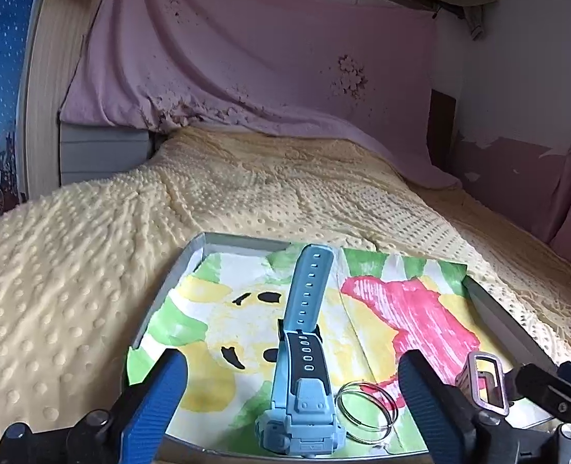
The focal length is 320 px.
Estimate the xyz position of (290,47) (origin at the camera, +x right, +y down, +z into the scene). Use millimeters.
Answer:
(18, -891, 1344)

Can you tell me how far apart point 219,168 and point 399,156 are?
0.95 metres

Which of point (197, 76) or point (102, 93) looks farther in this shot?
point (197, 76)

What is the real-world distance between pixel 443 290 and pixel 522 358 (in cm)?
13.6

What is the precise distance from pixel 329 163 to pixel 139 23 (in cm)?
106.7

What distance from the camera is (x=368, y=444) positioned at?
0.15 metres

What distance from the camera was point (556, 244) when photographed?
770 mm

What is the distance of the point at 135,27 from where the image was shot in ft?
3.51

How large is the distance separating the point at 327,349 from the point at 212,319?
0.10 meters

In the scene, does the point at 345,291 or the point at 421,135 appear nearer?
the point at 345,291

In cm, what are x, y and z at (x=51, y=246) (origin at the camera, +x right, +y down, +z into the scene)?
(-25.5, 0.8, 27.8)

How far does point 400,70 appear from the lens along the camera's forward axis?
4.686 feet

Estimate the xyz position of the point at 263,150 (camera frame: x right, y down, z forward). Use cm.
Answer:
(-7.7, -28.8, 109.3)

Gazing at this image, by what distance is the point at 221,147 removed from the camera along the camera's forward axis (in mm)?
1036

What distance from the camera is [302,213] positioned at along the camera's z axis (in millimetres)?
567

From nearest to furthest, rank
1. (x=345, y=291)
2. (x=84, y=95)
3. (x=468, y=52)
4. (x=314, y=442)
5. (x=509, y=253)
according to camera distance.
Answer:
(x=314, y=442), (x=345, y=291), (x=509, y=253), (x=84, y=95), (x=468, y=52)

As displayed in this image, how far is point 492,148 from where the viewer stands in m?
1.28

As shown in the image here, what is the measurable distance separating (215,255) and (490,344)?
31.8 cm

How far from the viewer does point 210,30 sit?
1241mm

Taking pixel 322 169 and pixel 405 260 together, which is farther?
pixel 322 169

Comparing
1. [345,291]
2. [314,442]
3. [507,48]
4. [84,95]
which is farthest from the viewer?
[507,48]

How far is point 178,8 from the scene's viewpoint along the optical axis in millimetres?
1174

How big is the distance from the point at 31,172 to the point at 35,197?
0.10m
